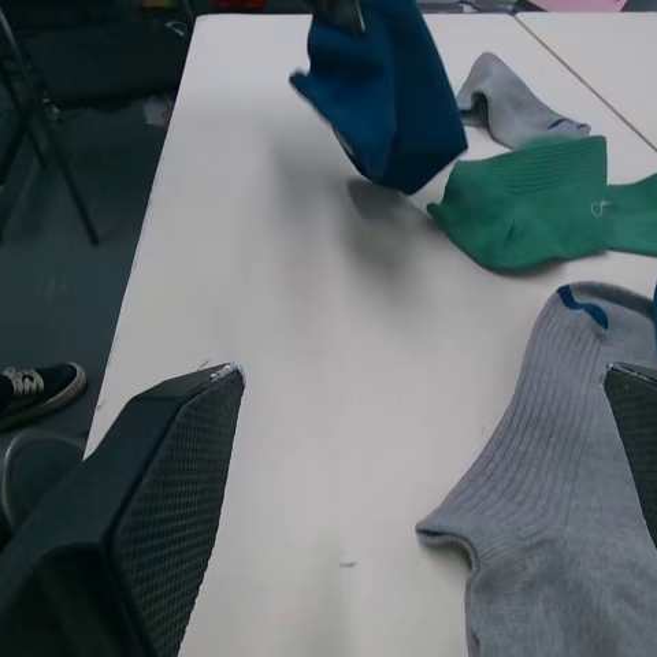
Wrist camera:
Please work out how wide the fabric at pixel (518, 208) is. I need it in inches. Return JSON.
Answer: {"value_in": 4.2}
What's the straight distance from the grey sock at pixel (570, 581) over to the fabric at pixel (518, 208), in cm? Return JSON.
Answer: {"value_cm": 21.8}
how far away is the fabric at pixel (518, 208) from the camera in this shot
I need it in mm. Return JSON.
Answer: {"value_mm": 329}
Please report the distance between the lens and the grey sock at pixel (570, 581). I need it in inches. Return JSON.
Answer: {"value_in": 7.2}
